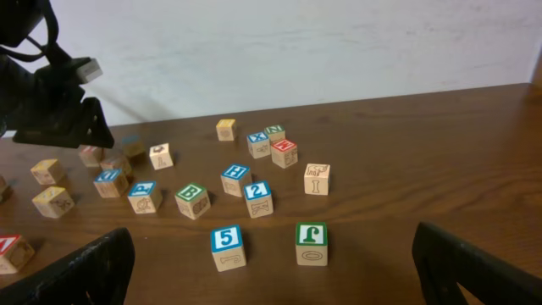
- the green block @ <311, 231> left/right of gripper: right
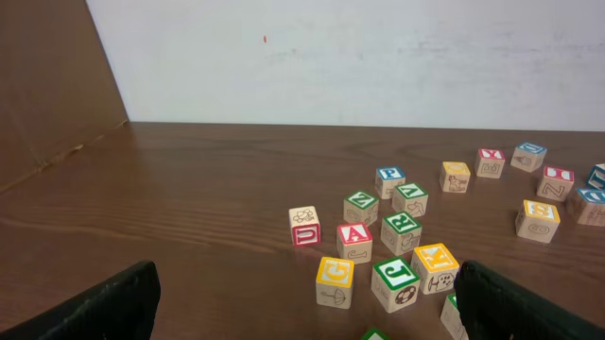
- the arrow block @ <354, 236> left/right of gripper: right
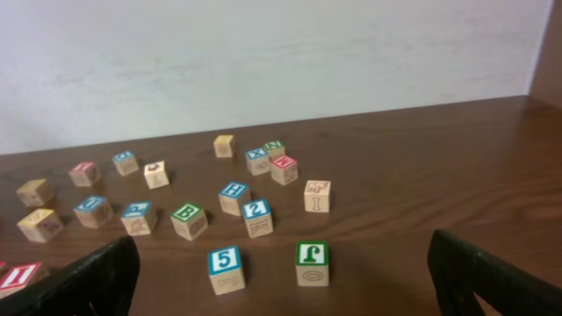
- the green block @ <311, 249> left/right of gripper: right
